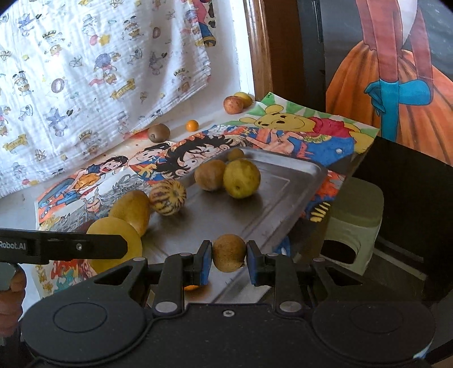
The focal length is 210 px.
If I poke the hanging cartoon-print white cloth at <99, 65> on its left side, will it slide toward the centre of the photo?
Yes
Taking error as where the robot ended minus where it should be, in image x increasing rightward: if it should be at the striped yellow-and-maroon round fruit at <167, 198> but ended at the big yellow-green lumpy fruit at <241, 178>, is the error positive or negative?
Positive
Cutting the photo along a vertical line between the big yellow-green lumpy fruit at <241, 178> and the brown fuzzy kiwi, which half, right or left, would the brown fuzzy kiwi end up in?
Left
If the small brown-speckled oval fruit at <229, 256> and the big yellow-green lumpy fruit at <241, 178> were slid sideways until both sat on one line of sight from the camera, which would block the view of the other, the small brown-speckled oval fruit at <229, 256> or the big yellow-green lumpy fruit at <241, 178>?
The small brown-speckled oval fruit
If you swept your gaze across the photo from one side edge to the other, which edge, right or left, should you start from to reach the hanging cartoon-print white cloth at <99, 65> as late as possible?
Right
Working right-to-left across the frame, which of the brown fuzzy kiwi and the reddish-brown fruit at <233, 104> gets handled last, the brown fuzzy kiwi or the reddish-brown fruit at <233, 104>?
The brown fuzzy kiwi
